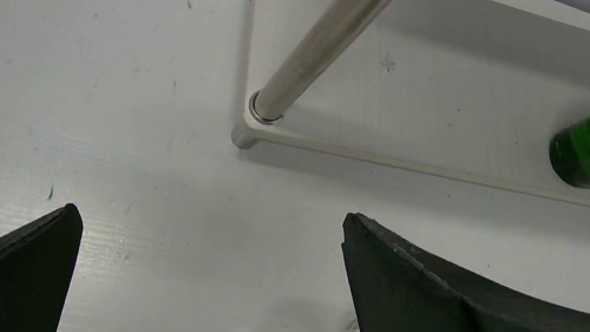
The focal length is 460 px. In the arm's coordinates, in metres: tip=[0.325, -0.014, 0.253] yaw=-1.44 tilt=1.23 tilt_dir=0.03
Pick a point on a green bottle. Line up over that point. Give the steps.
Green bottle: pixel (583, 149)
Spot straight below the gripper: (138, 283)
Error right in the image ≈ 0.371 m
Error up in the image ≈ 0.118 m
Image right, in the arm's axes = (cos(yaw), sin(yaw)) = (cos(-1.44), sin(-1.44)) = (0.130, -0.991)
Image up, in the arm's axes = (-sin(yaw), cos(yaw)) = (0.991, 0.130)
Move = error right × image right + error up × image up = 0.371 × (0.130, -0.991) + 0.118 × (0.991, 0.130) = (0.165, -0.352) m
Goal = tip + move = (0.325, -0.014) + (0.165, -0.352) = (0.490, -0.366) m
Length of the move = √(0.165² + (-0.352)²) = 0.389 m
Lined up already (within 0.02 m)? 0.389 ≥ 0.02, so no
